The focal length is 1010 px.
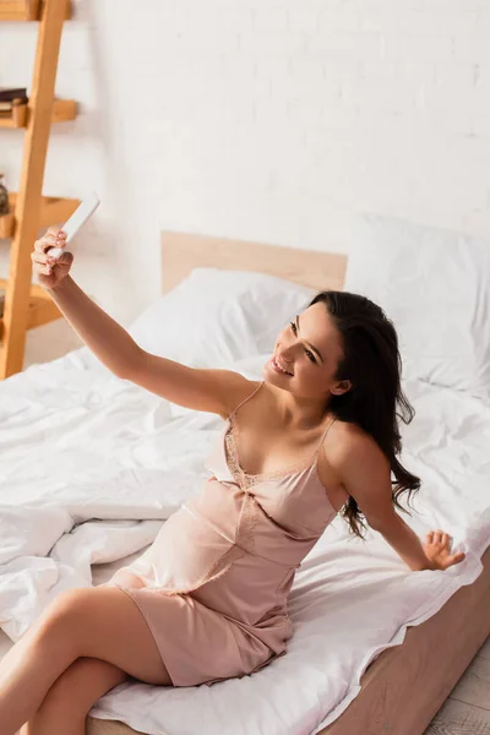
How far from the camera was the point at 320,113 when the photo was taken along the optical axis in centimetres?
292

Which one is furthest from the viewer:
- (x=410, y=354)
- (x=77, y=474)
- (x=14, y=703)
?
(x=410, y=354)

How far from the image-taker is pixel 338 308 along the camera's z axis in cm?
149

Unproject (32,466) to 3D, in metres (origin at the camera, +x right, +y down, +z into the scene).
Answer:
(-0.45, 0.21, 2.12)

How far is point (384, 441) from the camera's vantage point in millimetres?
1519

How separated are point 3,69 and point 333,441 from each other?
242cm

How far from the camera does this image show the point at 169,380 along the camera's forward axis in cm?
155

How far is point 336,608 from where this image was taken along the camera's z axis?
1.59 meters

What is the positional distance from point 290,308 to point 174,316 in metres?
0.33

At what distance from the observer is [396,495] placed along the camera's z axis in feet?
5.30

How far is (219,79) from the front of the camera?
3.07 m

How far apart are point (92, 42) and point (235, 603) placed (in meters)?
2.29

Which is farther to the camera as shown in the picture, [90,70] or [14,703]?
[90,70]

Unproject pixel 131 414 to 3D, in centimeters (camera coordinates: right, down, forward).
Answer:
(-27, 11, 241)

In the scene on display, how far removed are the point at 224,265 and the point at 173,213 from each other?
258mm

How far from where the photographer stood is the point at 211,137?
3.14 meters

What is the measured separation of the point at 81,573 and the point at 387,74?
174cm

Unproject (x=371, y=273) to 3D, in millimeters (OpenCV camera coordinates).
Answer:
(341, -252, 2719)

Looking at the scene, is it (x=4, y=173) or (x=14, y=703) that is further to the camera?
(x=4, y=173)

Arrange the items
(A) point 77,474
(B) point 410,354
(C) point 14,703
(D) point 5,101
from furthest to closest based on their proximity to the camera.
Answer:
(D) point 5,101
(B) point 410,354
(A) point 77,474
(C) point 14,703

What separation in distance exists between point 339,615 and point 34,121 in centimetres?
210

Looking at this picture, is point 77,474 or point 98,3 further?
point 98,3

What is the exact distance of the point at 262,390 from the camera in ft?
5.20
